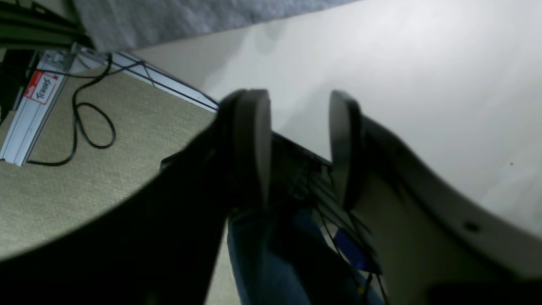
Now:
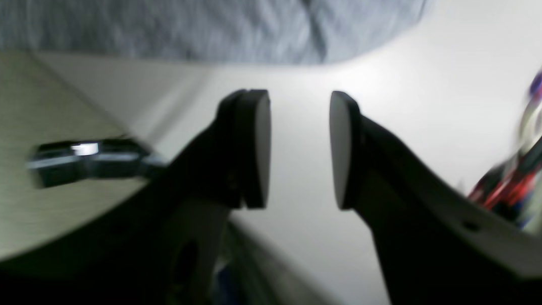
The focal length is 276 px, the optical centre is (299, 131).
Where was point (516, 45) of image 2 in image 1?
out of view
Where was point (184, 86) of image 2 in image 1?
[257, 50]
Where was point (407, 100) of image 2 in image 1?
[496, 4]
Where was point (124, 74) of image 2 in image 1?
[204, 51]
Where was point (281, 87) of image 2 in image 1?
[348, 26]
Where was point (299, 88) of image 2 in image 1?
[366, 22]
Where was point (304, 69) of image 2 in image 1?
[367, 0]
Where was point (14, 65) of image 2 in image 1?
[123, 102]
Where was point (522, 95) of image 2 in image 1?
out of view
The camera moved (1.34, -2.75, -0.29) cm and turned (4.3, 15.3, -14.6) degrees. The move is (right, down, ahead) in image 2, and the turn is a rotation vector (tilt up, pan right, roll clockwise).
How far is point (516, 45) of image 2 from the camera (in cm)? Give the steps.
Same point in image 1: out of view, so can't triangulate
Depth ≈ 51.2 cm
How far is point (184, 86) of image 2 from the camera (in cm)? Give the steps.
Same point in image 1: (257, 50)
Lens distortion: small
With the camera's turn undone = (257, 50) rotated by (-4.3, -15.3, 14.6) degrees = (200, 49)
Parallax in y = 49 - 86 = -37 px
Pixels from centre = 49 - 131 = -82 px
Depth = (focal length × move down - pixels from centre × move ahead) / parallax = (276 × (-2.75) - (-82) × (-0.29)) / (-37) = (-759 - 23.78) / (-37) = -782.78 / (-37) = 21.2 cm
